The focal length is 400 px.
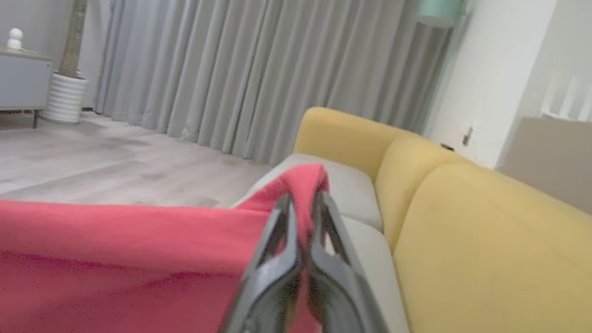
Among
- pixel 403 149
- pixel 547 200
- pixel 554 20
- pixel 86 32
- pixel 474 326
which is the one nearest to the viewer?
pixel 474 326

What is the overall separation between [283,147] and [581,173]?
107.40 inches

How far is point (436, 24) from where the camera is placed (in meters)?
2.891

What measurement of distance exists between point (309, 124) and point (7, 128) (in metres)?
1.927

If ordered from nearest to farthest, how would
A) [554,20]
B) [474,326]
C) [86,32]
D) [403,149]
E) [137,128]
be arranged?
[474,326] → [554,20] → [403,149] → [86,32] → [137,128]

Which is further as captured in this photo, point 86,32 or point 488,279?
point 86,32

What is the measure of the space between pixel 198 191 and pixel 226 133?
133.7cm

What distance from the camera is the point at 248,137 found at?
364.1cm

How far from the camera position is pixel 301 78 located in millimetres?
3507

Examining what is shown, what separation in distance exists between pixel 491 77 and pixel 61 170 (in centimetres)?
223.6

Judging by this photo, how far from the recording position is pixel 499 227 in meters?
0.722

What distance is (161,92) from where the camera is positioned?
367.4 cm

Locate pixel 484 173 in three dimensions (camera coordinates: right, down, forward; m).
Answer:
(0.516, 0.020, 1.100)

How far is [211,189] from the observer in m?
2.496

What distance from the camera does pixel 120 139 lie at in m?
3.068

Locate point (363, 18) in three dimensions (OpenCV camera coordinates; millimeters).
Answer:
(566, -1234, 3373)

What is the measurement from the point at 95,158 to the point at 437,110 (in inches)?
93.36

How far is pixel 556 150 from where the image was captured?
3.884ft

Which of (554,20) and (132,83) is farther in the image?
(132,83)

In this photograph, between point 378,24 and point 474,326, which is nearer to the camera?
point 474,326

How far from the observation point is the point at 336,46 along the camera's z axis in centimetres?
343.1

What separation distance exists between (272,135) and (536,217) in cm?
301.3

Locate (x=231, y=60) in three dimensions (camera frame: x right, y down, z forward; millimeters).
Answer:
(-565, -932, 3558)
